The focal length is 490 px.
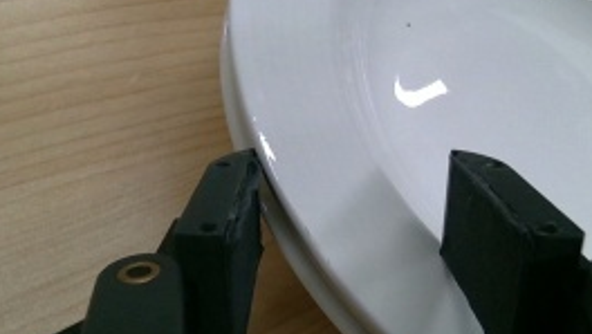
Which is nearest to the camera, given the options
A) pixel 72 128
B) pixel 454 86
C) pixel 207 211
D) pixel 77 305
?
pixel 207 211

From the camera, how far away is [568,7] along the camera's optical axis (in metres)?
0.192

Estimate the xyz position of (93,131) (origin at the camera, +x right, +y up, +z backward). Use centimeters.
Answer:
(-6.0, 1.1, -14.5)

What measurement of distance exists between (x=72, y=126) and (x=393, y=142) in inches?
3.80

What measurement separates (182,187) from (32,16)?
7.7 centimetres

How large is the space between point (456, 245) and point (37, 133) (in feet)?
0.382

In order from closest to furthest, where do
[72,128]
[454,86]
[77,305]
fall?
[77,305], [72,128], [454,86]

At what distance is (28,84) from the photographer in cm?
14.5

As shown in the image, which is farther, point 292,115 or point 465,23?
point 465,23

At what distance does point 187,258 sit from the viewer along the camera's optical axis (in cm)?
7.1

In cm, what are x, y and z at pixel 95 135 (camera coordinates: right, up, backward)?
(-5.9, 0.9, -14.4)

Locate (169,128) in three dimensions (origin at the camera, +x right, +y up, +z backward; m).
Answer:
(-0.040, 0.012, -0.154)

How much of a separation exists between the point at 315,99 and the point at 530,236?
0.051 metres

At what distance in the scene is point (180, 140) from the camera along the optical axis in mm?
153

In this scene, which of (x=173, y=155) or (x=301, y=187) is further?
(x=173, y=155)

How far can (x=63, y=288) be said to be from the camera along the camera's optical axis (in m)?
0.120

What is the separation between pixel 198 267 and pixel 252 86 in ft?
0.135

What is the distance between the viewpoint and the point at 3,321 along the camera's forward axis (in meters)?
0.112

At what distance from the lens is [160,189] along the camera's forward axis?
0.467 ft

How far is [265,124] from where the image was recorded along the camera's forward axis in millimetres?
95

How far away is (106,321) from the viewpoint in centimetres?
5.9

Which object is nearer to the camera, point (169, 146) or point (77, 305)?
point (77, 305)

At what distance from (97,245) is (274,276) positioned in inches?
1.88
